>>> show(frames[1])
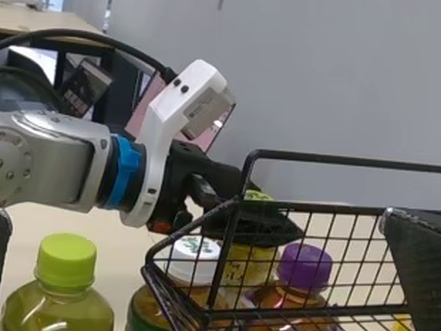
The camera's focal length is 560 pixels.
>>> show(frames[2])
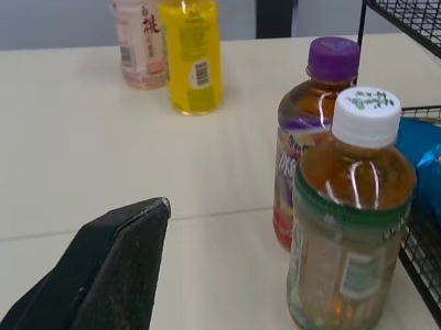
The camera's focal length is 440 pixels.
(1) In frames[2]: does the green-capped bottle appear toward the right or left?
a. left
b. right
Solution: b
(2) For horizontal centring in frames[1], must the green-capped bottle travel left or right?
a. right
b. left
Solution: a
